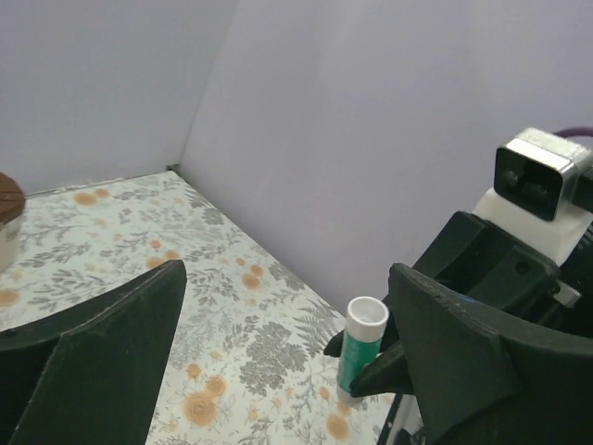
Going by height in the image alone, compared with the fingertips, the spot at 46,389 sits lower.
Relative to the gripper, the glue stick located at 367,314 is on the right.
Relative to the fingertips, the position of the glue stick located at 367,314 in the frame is lower.
